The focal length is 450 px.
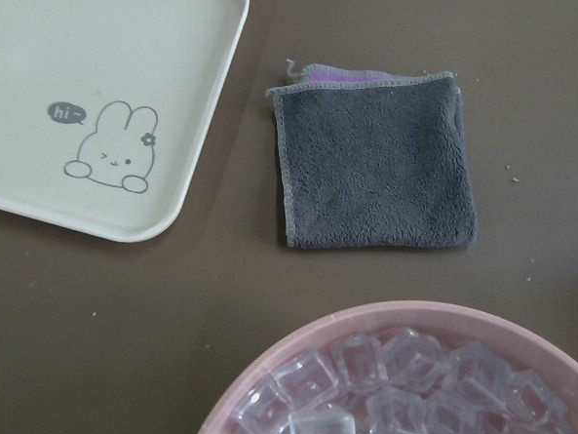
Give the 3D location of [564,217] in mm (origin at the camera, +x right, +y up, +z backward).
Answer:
(185, 0, -302)

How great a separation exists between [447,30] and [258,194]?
192mm

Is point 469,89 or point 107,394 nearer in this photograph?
point 107,394

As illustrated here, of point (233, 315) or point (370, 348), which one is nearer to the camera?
point (370, 348)

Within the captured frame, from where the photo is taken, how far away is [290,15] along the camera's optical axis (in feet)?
1.13

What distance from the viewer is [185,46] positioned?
336 mm

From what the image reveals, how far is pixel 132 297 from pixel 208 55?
18.2 centimetres

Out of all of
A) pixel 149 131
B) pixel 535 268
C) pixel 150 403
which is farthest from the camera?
pixel 149 131

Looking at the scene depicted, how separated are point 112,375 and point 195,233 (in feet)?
0.33

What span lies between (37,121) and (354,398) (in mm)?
281

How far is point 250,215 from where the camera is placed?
0.30 m

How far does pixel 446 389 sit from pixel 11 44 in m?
0.37

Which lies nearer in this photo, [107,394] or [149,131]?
[107,394]

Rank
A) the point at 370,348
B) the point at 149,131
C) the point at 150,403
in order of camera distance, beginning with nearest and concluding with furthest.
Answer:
the point at 370,348 → the point at 150,403 → the point at 149,131

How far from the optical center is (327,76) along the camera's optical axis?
318 millimetres

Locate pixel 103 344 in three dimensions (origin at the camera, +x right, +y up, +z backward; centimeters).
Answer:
(-11.5, -7.9, -28.0)

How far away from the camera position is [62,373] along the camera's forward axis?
0.903 ft

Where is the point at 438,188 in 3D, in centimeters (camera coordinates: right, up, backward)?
(9.7, 1.8, -29.3)

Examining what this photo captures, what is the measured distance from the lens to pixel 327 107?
1.023 feet

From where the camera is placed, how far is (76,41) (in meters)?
0.34

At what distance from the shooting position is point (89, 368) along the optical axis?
27.6 centimetres

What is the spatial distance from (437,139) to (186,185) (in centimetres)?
16.8

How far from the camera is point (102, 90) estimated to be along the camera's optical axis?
326mm
